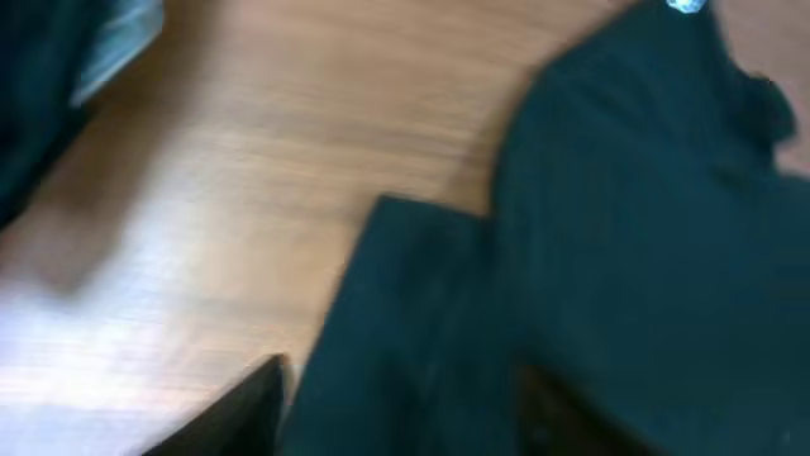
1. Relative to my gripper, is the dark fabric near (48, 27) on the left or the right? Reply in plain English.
The side of the gripper that the dark fabric near (48, 27) is on is the left.
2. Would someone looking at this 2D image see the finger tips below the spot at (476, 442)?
No.
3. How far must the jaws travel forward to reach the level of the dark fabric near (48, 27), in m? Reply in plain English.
Ignoring sideways offset, the dark fabric near (48, 27) is ahead of the fingertips along the approach axis by 0.081 m.
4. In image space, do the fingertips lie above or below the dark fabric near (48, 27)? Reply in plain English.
In the photo, the fingertips are below the dark fabric near (48, 27).
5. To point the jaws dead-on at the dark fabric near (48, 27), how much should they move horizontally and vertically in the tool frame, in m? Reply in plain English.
The alignment correction needed for the dark fabric near (48, 27) in gripper coordinates is 0.119 m to the left and 0.073 m up.
